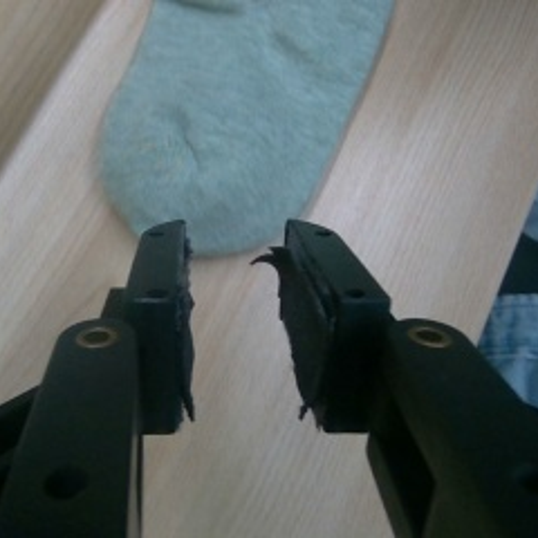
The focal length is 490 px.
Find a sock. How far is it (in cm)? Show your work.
Location: (243, 84)
Edges: (135, 60), (334, 147)
Size in pixels = sqrt((334 - 135)**2 + (147 - 60)**2) = 217 px
True size ~ 7.6 cm
Depth = focal length * true size / size in pixels = 490 * 7.6 / 217 = 17.2 cm
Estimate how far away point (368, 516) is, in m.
0.163
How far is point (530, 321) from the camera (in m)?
0.210
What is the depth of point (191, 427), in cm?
15.9
